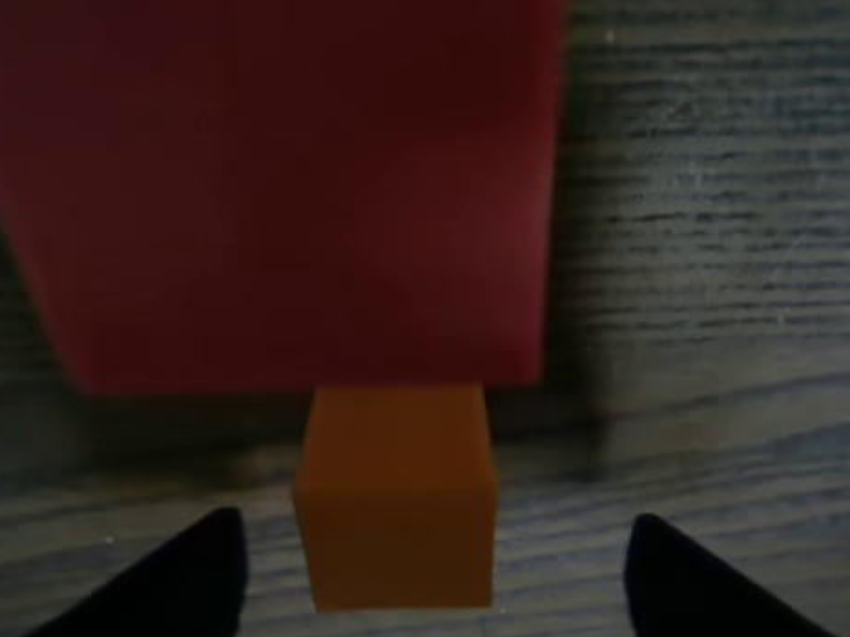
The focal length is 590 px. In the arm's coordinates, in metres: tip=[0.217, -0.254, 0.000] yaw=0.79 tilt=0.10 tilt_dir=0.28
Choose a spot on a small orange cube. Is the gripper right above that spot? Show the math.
Small orange cube: at (396, 479)
Going straight down, the gripper lands at: (427, 487)
Error right in the image: about -0.004 m
Error up in the image: about 0.027 m
Image right, in the arm's axes = (cos(yaw), sin(yaw)) = (cos(0.79), sin(0.79)) = (0.704, 0.710)
Image up, in the arm's axes = (-sin(yaw), cos(yaw)) = (-0.710, 0.704)
Move = error right * image right + error up * image up = -0.004 * (0.704, 0.710) + 0.027 * (-0.710, 0.704) = (-0.022, 0.016) m
New position = tip + move = (0.217, -0.254) + (-0.022, 0.016) = (0.195, -0.238) m
Distance to move = sqrt((-0.022)^2 + 0.016^2) = 0.027 m
Lined up (within 0.02 m)? 0.027 >= 0.02, so no
